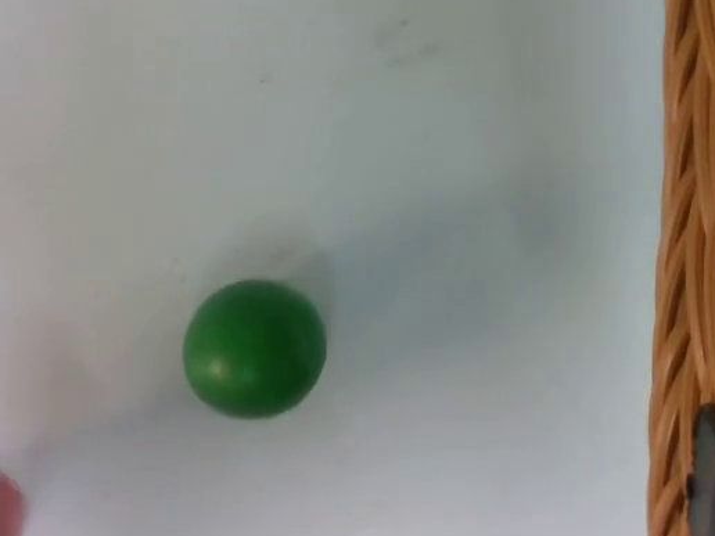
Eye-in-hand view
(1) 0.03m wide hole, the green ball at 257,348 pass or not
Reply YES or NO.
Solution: NO
